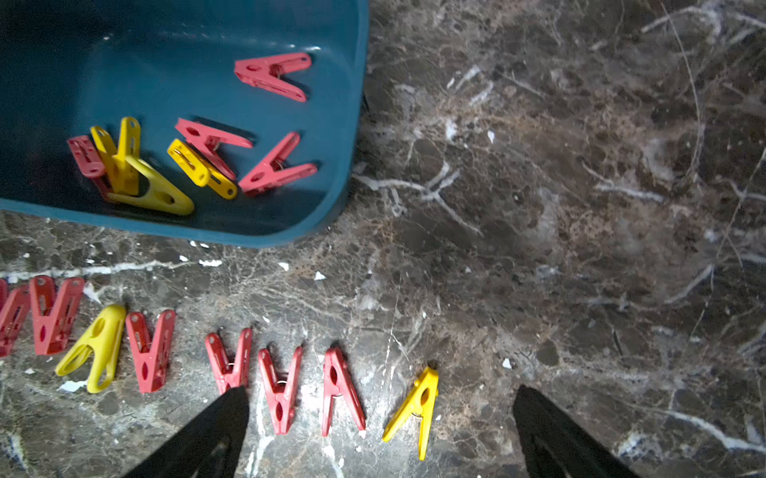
**Once the picture is rotated 180 degrees, which would have the larger top-origin y pixel value, the yellow clothespin @ (99, 341) or the red clothespin @ (259, 72)?**
The red clothespin

**To slide the red clothespin @ (259, 72) away from the yellow clothespin @ (99, 341), which way should I push it, left or right, from the camera's view?**
Right

**A lid slides in horizontally and hides the red clothespin @ (259, 72) only after hiding the yellow clothespin @ (99, 341). From which side of the image does it enter: right or left?**
Left

